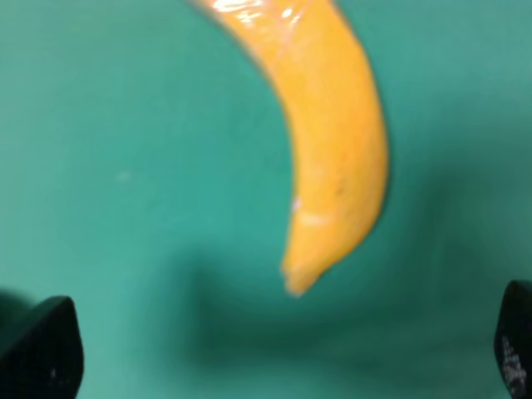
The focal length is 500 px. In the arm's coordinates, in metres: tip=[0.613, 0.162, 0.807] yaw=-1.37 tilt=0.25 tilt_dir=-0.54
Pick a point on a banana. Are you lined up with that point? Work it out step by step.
Banana: pixel (302, 43)
Going straight down, the gripper lands at: (247, 243)
Offset right in the image: about 0.015 m
Offset up in the image: about 0.070 m
Image right, in the arm's axes = (cos(yaw), sin(yaw)) = (cos(-1.37), sin(-1.37)) = (0.199, -0.980)
Image up, in the arm's axes = (-sin(yaw), cos(yaw)) = (0.980, 0.199)
Move = offset right * image right + offset up * image up = 0.015 * (0.199, -0.980) + 0.070 * (0.980, 0.199) = (0.072, -0.001) m
New position = tip + move = (0.613, 0.162) + (0.072, -0.001) = (0.685, 0.161) m
Length of the move = sqrt(0.072^2 + (-0.001)^2) = 0.072 m
Lined up (within 0.02 m)? 0.072 >= 0.02, so no
